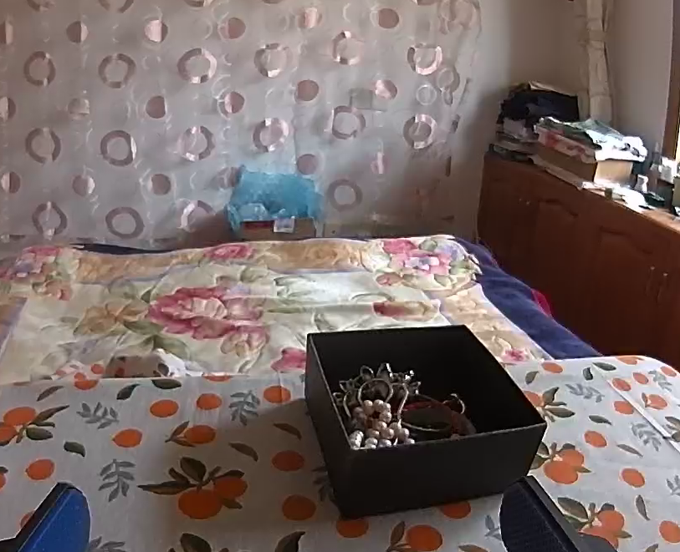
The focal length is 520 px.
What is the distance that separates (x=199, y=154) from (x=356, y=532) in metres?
1.961

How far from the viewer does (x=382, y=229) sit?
7.554 ft

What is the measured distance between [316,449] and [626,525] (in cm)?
22.4

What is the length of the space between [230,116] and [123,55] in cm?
51.4

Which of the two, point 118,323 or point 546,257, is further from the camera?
point 546,257

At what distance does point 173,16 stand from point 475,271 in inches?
58.50

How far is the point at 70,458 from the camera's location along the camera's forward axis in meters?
0.299

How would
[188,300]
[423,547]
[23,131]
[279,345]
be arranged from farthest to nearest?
[23,131] > [188,300] > [279,345] > [423,547]

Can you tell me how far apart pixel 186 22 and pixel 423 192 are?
1257 mm

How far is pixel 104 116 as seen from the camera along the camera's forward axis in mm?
1845

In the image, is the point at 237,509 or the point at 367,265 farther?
the point at 367,265

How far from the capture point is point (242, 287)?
4.189 ft

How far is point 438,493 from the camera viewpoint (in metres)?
0.287

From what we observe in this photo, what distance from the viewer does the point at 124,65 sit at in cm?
179.7

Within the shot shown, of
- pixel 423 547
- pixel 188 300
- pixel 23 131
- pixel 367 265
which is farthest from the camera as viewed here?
pixel 23 131

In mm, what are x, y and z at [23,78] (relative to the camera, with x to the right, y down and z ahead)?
(-1236, -843, 1683)

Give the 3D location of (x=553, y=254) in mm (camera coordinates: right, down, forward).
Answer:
(838, -102, 1905)

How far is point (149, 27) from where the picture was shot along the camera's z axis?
1768mm

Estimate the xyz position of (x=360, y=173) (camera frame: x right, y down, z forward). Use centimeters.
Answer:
(9.4, -44.8, 221.1)

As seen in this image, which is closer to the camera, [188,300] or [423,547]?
[423,547]

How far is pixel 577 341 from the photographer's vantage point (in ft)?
3.713

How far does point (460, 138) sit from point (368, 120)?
446mm

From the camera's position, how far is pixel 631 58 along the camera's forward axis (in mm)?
1820
